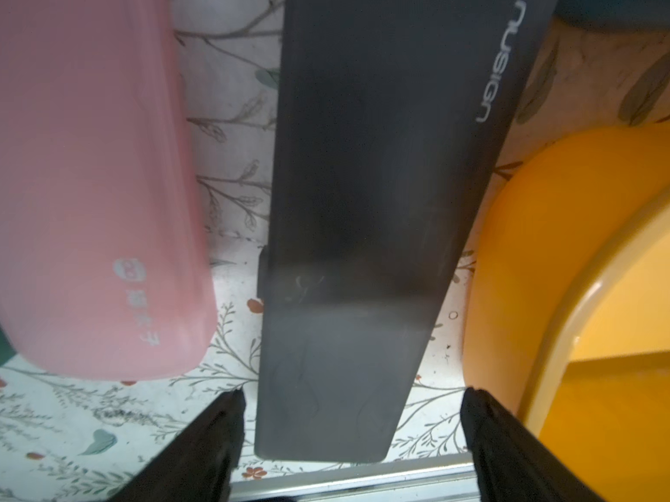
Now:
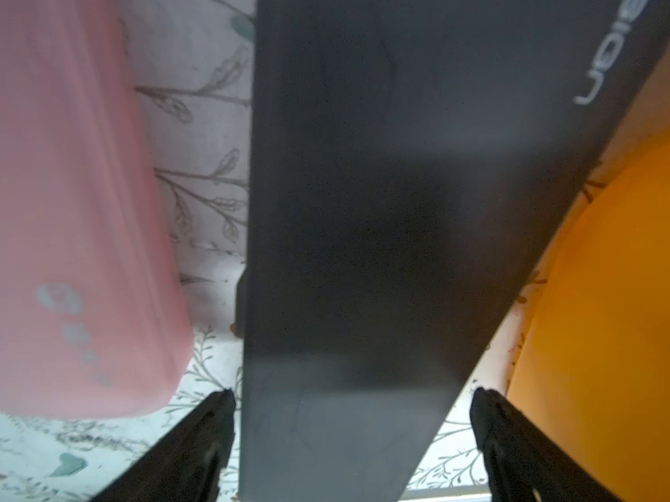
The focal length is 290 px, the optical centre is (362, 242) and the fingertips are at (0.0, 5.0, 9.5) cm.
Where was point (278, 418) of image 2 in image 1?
[289, 367]
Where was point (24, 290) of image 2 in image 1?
[104, 264]
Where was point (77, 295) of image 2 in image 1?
[142, 267]
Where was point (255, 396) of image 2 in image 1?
[270, 347]
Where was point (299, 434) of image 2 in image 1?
[306, 382]
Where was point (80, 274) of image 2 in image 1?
[144, 254]
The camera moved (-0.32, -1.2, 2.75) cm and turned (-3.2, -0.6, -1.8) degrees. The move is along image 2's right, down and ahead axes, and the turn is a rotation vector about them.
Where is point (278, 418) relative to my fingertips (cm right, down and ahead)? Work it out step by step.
Match in image 1: (289, 367)
Lens distortion: small
Corrected for the turn = (289, 367) rotated by (3.2, 0.6, 1.8) degrees = (290, 346)
Disparity in y = 346 - 418 = -72 px
Pixels from centre = 346 - 242 = 104 px
Depth = (focal length * move down - pixels from centre * move ahead) / disparity = (290 * (-1.2) - 104 * 2.75) / (-72) = (-348 - 286) / (-72) = -634 / (-72) = 8.8 cm
Right of the camera ~ -2.5 cm
Down from the camera ~ 5.0 cm
Offset = (right, down, depth) - fingertips = (-2.5, 5.0, 8.8) - (0.0, 5.0, 9.5) = (-2.5, 0.0, -0.7) cm
Between the fingers? maybe
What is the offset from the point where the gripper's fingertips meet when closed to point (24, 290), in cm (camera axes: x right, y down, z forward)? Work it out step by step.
Match in image 1: (104, 264)
Lens distortion: small
Corrected for the turn = (104, 264) rotated by (3.2, 0.6, 1.8) degrees = (110, 240)
Disparity in x = 110 - 24 = 86 px
Pixels from centre = 110 - 362 = -252 px
Depth = (focal length * move right - pixels from centre * move ahead) / disparity = (290 * (-0.32) - (-252) * 2.75) / 86 = (-92.8 - (-693)) / 86 = 600.2 / 86 = 7.0 cm
Right of the camera = (x - centre x) * depth / focal length = (24 - 362) * 7.0 / 290 = -8.2 cm
Down from the camera = (y - centre y) * depth / focal length = (290 - 242) * 7.0 / 290 = 1.2 cm
Offset = (right, down, depth) - fingertips = (-8.2, 1.2, 7.0) - (0.0, 5.0, 9.5) = (-8.2, -3.8, -2.5) cm
Between the fingers? no
